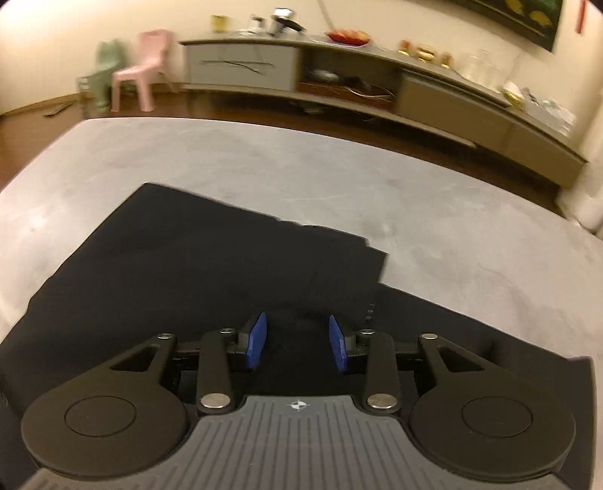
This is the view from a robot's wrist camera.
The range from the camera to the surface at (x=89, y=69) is 1.326 m.
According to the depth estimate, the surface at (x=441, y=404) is 0.055 m from the camera.
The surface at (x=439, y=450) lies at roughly 0.043 m from the camera.
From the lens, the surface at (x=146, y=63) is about 1.349 m away.
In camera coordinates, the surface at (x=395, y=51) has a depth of 1.101 m.
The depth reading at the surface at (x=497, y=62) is 0.932 m.
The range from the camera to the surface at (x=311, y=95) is 1.119 m.
